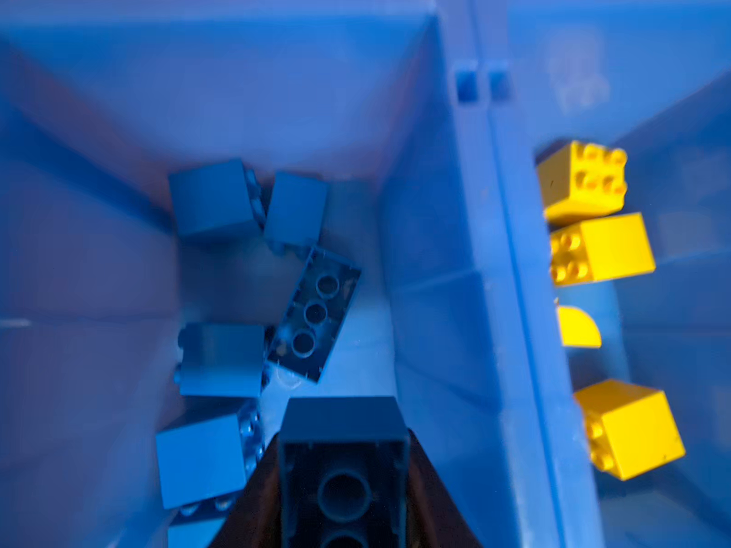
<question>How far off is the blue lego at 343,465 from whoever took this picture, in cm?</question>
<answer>It's 7.2 cm away.</answer>
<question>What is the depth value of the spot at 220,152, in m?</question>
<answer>Around 0.153 m.</answer>
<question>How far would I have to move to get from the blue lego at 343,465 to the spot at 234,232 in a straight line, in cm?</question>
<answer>Just about 13.2 cm.</answer>
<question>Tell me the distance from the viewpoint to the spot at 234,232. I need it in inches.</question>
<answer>The spot at 234,232 sits about 6.6 in away.</answer>
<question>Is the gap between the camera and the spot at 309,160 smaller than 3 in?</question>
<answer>No.</answer>
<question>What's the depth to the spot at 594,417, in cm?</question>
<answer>17.6 cm from the camera.</answer>
